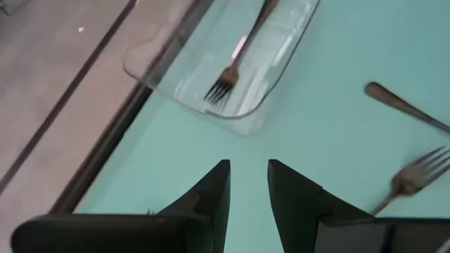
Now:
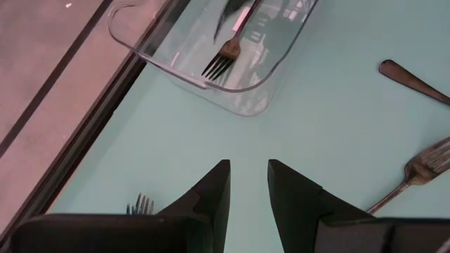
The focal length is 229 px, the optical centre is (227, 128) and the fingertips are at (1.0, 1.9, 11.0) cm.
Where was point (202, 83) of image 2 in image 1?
[203, 110]
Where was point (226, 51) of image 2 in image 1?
[225, 77]
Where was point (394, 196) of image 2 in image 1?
[382, 208]
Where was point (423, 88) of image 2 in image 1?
[406, 107]
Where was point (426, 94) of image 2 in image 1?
[409, 113]
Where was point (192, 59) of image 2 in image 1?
[194, 84]
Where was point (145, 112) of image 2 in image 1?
[153, 133]
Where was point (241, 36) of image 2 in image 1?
[239, 63]
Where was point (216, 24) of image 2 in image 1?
[216, 53]
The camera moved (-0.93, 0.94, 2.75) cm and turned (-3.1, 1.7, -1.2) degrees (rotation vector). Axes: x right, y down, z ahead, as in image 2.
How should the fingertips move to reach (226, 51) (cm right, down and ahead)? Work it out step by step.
Match in image 1: (225, 77)
Lens distortion: small
Corrected for the turn = (225, 77) rotated by (3.1, -1.7, 1.2) degrees = (219, 64)
Shift in y = 64 - 51 = 13 px
Pixels from centre = 64 - 128 = -64 px
Depth = (focal length * move down - pixels from centre * move ahead) / shift = (229 * 0.94 - (-64) * 2.75) / 13 = (215.26 - (-176)) / 13 = 391.26 / 13 = 30.1 cm
Right of the camera = (x - centre x) * depth / focal length = (226 - 227) * 30.1 / 229 = -0.1 cm
Down from the camera = (y - centre y) * depth / focal length = (51 - 128) * 30.1 / 229 = -10.1 cm
From the fingertips = (right, down, depth) - fingertips = (-0.1, -10.1, 30.1) - (1.0, 1.9, 11.0) = (-1.1, -12.0, 19.1) cm
Between the fingers? no
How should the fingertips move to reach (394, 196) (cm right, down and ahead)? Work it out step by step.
Match in image 1: (382, 208)
Lens distortion: small
Corrected for the turn = (382, 208) rotated by (3.1, -1.7, 1.2) degrees = (368, 196)
Shift in x = 368 - 394 = -26 px
Pixels from centre = 368 - 227 = 141 px
Depth = (focal length * move right - pixels from centre * move ahead) / shift = (229 * (-0.93) - 141 * 2.75) / (-26) = (-212.97 - 387.75) / (-26) = -600.72 / (-26) = 23.1 cm
Right of the camera: about 17.1 cm
Down from the camera: about 6.9 cm
From the fingertips = (right, down, depth) - fingertips = (17.1, 6.9, 23.1) - (1.0, 1.9, 11.0) = (16.1, 5.0, 12.1) cm
Between the fingers? no
